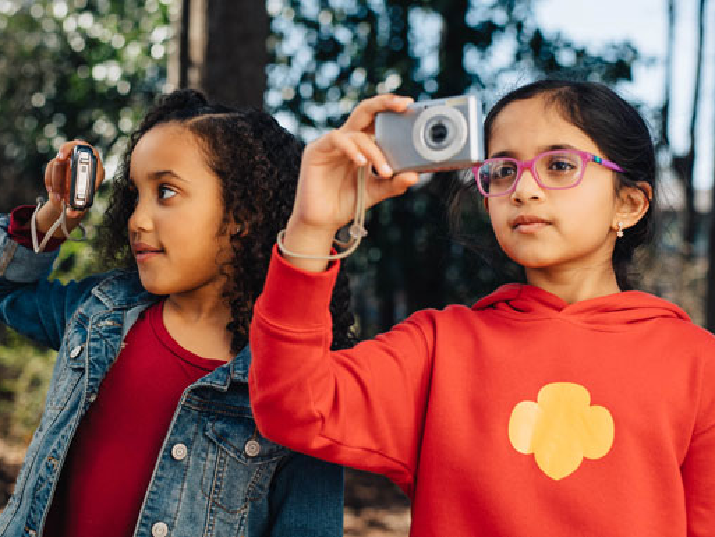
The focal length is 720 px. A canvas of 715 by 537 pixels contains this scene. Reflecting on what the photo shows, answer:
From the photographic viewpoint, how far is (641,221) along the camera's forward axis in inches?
67.8

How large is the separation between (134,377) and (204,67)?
68.3 inches

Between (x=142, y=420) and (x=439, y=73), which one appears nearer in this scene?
(x=142, y=420)

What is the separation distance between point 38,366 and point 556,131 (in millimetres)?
4889

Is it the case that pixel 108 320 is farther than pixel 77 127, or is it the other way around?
pixel 77 127

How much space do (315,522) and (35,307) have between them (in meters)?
0.95

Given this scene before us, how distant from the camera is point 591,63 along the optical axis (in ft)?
14.4

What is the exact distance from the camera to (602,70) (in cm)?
445

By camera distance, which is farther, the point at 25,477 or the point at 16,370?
the point at 16,370

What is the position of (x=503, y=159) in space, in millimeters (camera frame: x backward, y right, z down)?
(-1478, 300, -223)

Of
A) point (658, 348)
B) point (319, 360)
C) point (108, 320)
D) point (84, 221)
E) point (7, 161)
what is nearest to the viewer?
point (319, 360)

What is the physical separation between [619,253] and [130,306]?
122cm

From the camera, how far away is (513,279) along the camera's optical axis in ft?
11.1

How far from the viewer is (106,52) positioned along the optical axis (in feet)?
14.6

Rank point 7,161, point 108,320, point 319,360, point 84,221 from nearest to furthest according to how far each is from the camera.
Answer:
point 319,360
point 108,320
point 84,221
point 7,161

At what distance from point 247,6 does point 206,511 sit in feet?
7.27

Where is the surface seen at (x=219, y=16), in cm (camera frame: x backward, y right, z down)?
(-304, -59, -107)

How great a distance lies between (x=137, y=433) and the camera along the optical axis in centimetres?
165

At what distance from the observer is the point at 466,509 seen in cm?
137

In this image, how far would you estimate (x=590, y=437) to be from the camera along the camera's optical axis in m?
1.37

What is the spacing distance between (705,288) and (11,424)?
19.8ft

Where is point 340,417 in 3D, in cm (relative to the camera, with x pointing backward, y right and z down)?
(-129, -3, 27)

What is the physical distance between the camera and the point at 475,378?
4.74 feet
